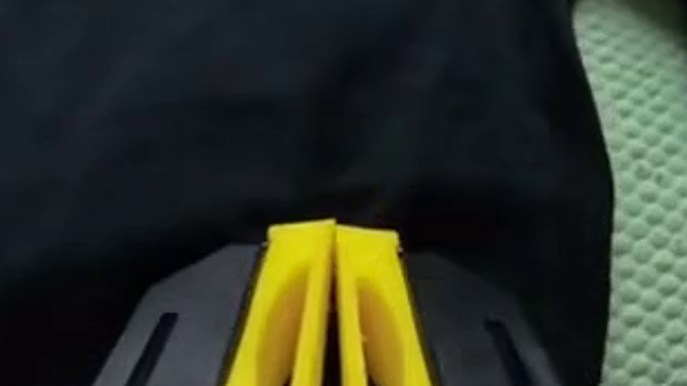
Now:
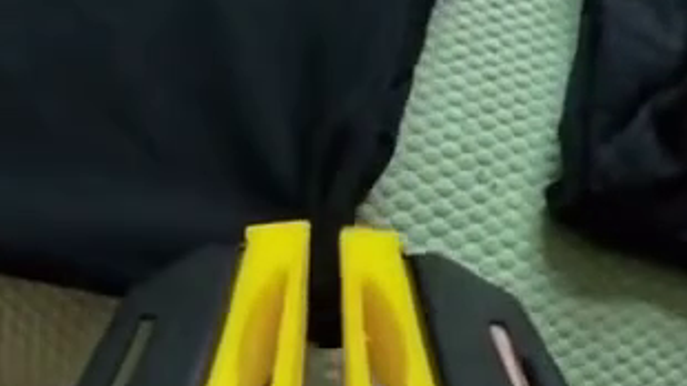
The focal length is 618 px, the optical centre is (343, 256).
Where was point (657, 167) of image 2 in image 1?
out of view
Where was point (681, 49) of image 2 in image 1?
out of view
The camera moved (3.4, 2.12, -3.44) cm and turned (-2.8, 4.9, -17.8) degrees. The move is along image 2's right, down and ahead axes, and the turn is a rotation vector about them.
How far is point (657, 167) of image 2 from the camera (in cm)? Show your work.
Same point in image 1: out of view, so can't triangulate
Depth by eye ≈ 19.4 cm
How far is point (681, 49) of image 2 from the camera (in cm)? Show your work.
Same point in image 1: out of view, so can't triangulate
Depth by eye ≈ 20.4 cm
